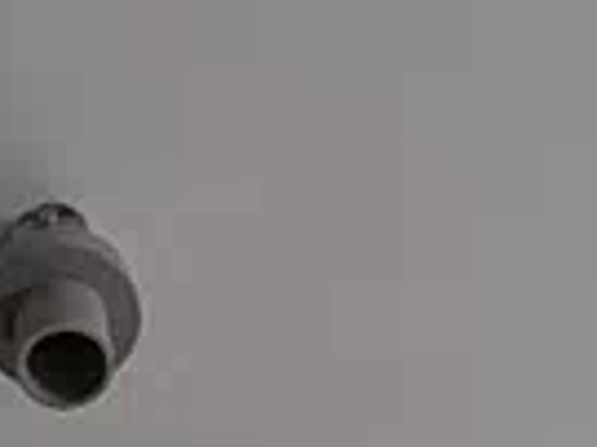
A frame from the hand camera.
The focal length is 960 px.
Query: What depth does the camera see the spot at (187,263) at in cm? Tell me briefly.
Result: Depth: 47.1 centimeters.
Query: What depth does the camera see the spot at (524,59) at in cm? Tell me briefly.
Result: Depth: 48.5 centimeters.
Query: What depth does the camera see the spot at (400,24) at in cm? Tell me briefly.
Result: Depth: 46.1 centimeters.
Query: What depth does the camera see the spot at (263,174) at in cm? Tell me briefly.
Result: Depth: 46.7 centimeters.
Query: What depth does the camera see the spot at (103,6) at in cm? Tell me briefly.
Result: Depth: 41.7 centimeters.
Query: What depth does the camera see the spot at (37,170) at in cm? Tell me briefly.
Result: Depth: 43.3 centimeters.
